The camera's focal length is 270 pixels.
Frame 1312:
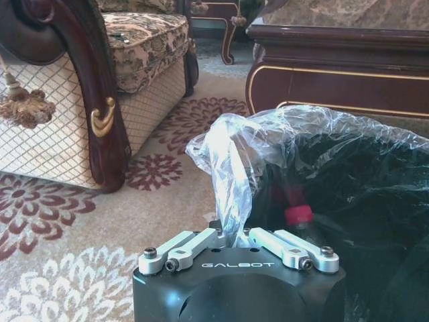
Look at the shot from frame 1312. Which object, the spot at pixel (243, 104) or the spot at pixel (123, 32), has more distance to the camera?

Measured from the camera, the farther of the spot at pixel (243, 104) and the spot at pixel (123, 32) is the spot at pixel (243, 104).

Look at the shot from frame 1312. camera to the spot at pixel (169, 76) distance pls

From where the picture was taken, the spot at pixel (169, 76) is about 121 centimetres away.

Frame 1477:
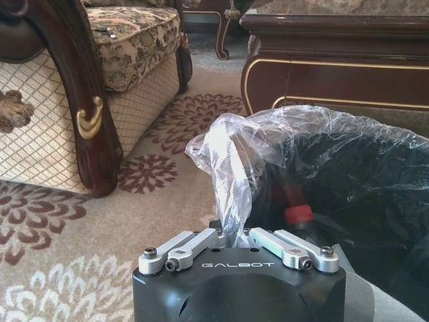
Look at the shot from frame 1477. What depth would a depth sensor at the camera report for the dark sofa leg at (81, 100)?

As far as I can tell, the dark sofa leg at (81, 100) is 68 centimetres from the camera.

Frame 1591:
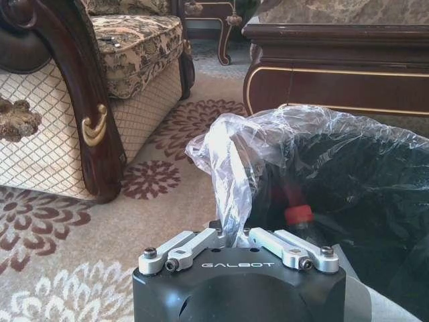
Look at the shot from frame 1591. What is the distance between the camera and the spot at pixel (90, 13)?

From where the picture was taken, the spot at pixel (90, 13) is about 119 centimetres away.

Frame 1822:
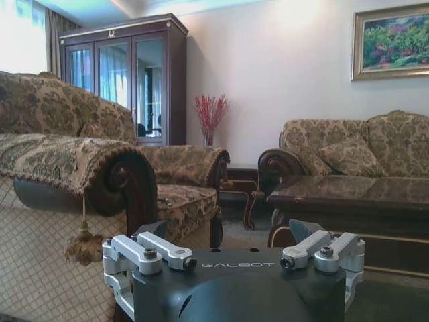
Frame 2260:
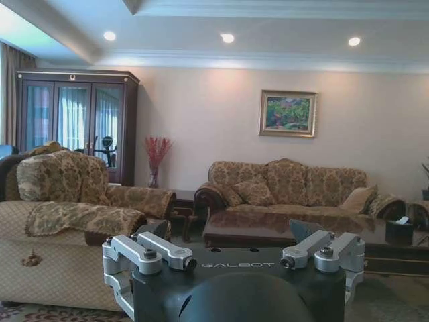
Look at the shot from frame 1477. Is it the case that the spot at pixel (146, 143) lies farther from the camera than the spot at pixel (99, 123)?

Yes

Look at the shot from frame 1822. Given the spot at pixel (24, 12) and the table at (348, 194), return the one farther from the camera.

Of the spot at pixel (24, 12) and the table at (348, 194), the more distant from the viewpoint is the spot at pixel (24, 12).

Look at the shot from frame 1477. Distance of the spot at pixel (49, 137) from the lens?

The spot at pixel (49, 137) appears at a camera distance of 70 centimetres.

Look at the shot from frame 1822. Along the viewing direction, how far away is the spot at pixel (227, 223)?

From where the picture was taken, the spot at pixel (227, 223) is about 236 centimetres away.

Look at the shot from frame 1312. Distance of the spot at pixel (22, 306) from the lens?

Seen from the camera, the spot at pixel (22, 306) lies at a depth of 61 centimetres.

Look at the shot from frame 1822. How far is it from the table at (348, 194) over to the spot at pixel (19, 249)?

The 3D distance between the table at (348, 194) and the spot at pixel (19, 249) comes to 113 centimetres.

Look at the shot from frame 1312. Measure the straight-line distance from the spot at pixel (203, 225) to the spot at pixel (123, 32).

The segment joining the spot at pixel (203, 225) and the spot at pixel (123, 32) has a length of 67 centimetres.

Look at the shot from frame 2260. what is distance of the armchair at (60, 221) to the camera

The distance from the camera to the armchair at (60, 221) is 145 centimetres.

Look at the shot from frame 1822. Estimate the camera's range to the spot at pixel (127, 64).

Seen from the camera, the spot at pixel (127, 64) lies at a depth of 294 centimetres.

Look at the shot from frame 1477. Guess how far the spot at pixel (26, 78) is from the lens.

The spot at pixel (26, 78) has a depth from the camera of 62 centimetres.

